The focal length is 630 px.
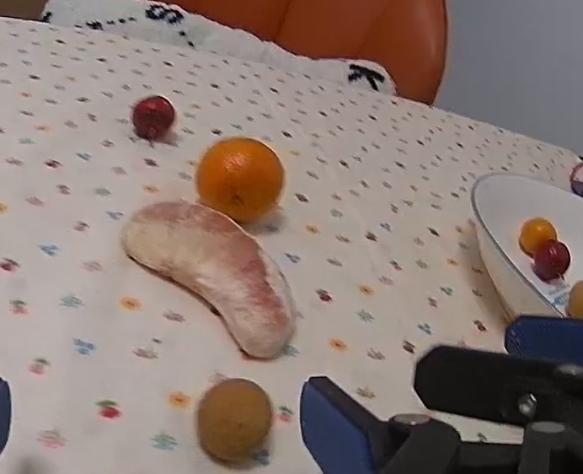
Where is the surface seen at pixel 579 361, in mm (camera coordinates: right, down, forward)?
(102, 42, 201)

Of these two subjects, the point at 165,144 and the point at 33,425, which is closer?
the point at 33,425

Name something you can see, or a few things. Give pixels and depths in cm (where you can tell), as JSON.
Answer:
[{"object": "small brownish round fruit", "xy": [235, 421], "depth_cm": 19.0}, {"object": "peeled pomelo segment", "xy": [214, 286], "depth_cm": 25.4}, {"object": "white plate", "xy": [500, 215]}, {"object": "small red fruit", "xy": [152, 115], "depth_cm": 35.6}]

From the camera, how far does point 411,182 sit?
0.443m

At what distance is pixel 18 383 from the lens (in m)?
0.190

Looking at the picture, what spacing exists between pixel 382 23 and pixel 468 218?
19.43 inches

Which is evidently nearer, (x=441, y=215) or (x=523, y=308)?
(x=523, y=308)

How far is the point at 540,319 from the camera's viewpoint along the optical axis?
209mm

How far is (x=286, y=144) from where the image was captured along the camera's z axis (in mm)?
424

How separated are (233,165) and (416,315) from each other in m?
0.115

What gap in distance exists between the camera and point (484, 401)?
17.0 centimetres

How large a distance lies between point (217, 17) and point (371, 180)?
0.552 metres

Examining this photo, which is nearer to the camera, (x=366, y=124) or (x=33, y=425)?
(x=33, y=425)

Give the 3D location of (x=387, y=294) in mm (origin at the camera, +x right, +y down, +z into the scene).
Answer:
(49, 29, 313)

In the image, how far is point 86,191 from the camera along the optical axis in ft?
0.979

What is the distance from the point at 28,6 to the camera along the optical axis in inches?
58.45

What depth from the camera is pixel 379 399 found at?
0.248 meters

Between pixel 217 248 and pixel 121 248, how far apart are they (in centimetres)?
4.4
